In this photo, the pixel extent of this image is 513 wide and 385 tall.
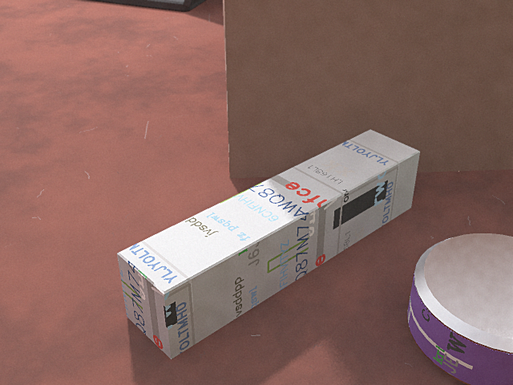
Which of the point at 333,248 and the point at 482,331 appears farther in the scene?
the point at 333,248

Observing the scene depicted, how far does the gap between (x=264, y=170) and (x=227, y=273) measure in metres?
0.15

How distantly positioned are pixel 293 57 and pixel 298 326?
0.17 m

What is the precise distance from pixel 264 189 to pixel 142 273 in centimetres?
9.2

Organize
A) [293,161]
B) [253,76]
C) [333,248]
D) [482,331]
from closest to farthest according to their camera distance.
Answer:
[482,331], [333,248], [253,76], [293,161]

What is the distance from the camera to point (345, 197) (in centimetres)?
35.7

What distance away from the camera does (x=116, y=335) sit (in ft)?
1.06

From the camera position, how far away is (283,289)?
35.2 centimetres

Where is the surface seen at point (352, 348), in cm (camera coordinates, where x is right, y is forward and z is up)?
(4.8, 31.5, -7.7)

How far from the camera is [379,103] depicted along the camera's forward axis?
424 mm

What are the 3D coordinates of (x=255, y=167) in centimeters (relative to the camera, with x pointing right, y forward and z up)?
(-0.1, 44.6, 1.8)

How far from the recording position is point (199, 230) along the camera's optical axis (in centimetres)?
32.5

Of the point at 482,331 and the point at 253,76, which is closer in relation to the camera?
the point at 482,331

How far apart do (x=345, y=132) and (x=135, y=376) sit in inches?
8.64

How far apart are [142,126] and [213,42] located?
7.82 inches

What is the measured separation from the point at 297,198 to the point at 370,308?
0.232 ft

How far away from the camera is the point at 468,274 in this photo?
1.012 ft

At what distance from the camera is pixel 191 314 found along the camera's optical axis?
0.30m

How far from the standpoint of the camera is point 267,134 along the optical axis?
432mm

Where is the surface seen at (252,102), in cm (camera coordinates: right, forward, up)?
(-0.3, 41.8, 5.9)

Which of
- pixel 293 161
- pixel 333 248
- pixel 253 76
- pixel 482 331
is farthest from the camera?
pixel 293 161

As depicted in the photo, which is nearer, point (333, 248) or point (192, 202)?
point (333, 248)

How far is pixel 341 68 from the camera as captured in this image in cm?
40.9
